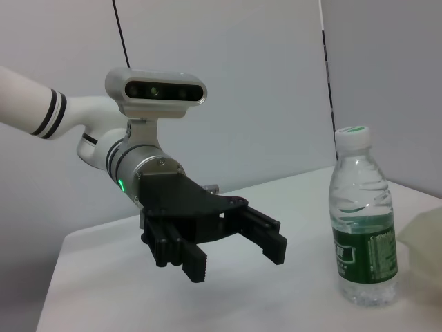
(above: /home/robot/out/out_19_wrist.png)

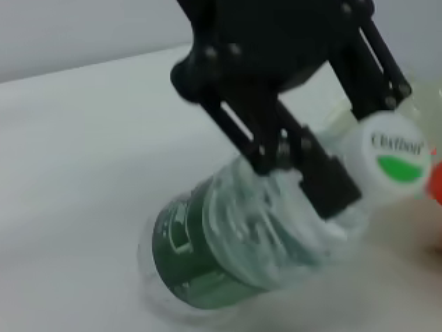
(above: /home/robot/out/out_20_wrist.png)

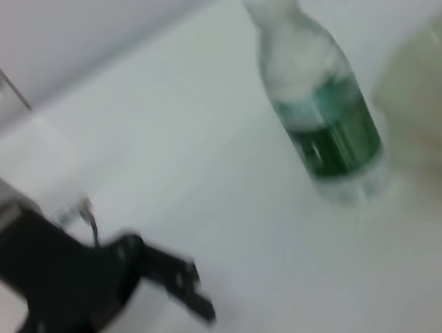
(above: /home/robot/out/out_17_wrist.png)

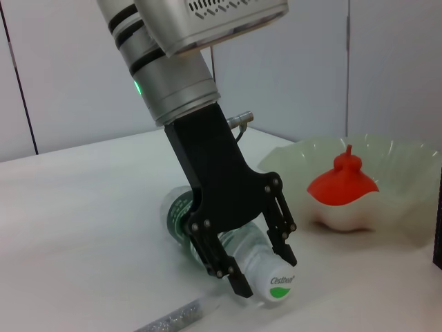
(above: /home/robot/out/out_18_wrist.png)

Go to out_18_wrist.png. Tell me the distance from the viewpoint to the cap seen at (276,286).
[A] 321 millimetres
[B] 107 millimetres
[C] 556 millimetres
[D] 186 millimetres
A
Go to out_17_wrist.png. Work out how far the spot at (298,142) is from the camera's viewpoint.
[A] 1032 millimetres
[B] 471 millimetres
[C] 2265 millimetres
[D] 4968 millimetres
B
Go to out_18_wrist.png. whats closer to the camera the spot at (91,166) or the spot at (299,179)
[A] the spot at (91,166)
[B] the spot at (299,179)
B
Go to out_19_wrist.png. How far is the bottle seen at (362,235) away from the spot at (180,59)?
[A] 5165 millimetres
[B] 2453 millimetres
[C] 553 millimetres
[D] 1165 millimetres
C
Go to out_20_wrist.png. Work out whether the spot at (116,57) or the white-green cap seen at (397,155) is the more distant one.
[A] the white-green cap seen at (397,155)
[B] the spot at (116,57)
B
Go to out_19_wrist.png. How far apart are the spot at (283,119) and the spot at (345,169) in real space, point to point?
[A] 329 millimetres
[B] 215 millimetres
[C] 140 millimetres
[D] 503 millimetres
D
